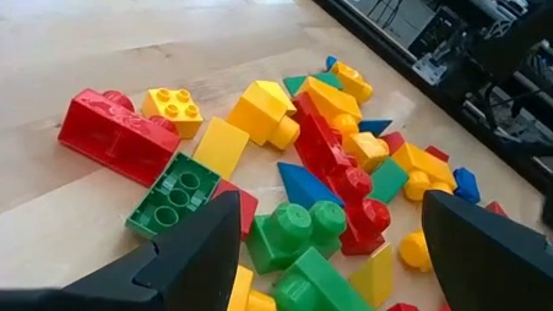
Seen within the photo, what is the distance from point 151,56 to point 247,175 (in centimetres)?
14.2

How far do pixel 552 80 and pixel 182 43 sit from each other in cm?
115.3

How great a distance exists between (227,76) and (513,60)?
461mm

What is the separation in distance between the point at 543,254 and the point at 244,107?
278 mm

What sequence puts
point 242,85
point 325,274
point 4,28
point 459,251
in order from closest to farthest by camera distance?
point 459,251 < point 325,274 < point 4,28 < point 242,85

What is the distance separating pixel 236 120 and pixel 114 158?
114 mm

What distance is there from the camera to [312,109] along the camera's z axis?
0.392 m

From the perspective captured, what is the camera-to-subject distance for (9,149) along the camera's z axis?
22.3cm

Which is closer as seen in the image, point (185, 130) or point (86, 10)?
point (185, 130)

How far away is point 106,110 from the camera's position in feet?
0.780

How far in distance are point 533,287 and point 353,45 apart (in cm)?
66.8

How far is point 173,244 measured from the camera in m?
0.074

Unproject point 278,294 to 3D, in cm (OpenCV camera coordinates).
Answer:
(0.2, 7.5, 21.7)

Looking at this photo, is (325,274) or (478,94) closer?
(325,274)

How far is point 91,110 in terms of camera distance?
23.2 cm

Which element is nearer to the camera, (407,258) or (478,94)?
(407,258)

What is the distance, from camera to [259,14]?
0.559m

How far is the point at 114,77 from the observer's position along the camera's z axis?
30.8 centimetres

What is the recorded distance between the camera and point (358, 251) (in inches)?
11.96

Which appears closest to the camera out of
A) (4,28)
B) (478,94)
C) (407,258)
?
(4,28)

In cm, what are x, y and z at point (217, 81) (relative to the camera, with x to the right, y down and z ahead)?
(-5.6, -7.1, 38.1)

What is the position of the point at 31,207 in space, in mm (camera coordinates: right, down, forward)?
(-125, 26, 207)

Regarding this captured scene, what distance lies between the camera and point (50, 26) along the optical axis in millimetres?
310
